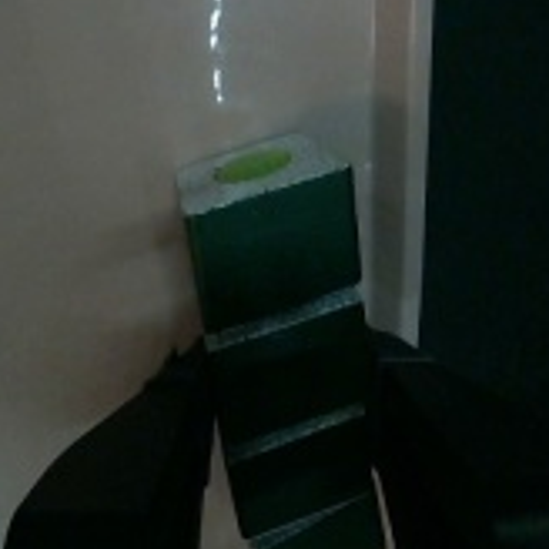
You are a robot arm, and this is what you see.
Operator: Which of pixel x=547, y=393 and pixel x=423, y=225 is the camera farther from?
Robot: Pixel x=547, y=393
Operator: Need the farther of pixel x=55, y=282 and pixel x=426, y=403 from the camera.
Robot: Pixel x=55, y=282
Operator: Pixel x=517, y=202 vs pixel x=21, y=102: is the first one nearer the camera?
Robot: No
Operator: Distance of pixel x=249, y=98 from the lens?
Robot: About 14.0 centimetres
